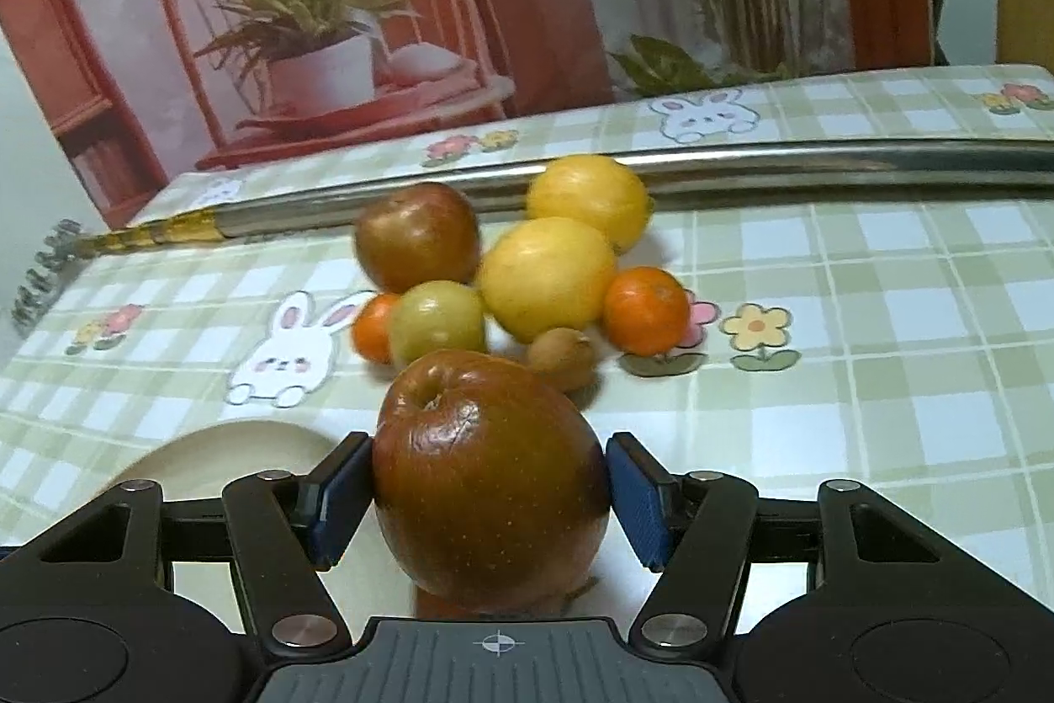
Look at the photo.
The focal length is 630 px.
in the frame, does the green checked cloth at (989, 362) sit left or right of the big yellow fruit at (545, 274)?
right

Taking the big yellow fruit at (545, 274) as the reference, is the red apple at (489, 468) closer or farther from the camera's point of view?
closer

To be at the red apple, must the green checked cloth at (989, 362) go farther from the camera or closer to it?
closer

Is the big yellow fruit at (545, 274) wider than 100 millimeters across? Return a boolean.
False

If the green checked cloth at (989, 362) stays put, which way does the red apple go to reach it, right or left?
right

